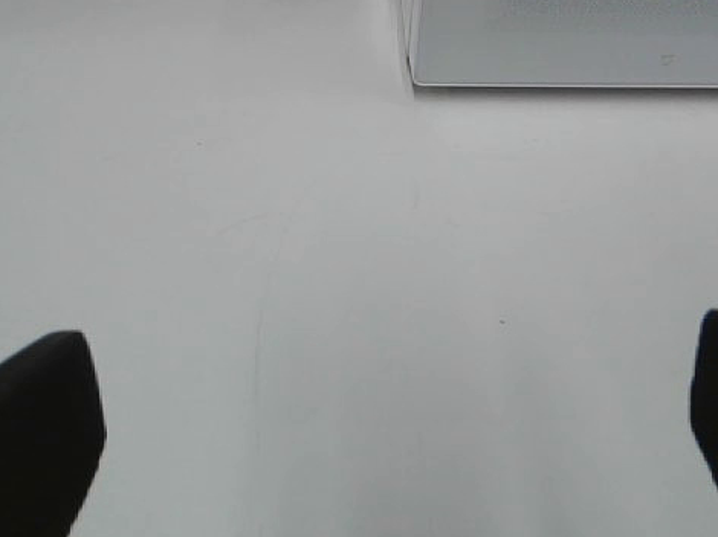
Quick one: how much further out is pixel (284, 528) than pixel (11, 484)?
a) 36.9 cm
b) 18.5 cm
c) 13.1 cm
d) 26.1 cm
d

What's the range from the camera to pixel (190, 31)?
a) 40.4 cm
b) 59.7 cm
b

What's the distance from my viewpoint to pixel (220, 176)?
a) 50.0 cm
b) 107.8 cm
a

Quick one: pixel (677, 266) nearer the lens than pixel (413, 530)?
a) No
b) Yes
a

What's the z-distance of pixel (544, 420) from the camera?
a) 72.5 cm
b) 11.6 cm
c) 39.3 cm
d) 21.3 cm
c

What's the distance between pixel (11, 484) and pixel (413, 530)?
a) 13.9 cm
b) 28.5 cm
b

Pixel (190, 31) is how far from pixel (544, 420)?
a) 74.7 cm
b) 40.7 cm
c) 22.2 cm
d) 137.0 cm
b

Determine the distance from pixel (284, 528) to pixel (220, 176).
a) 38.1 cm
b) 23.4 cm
b

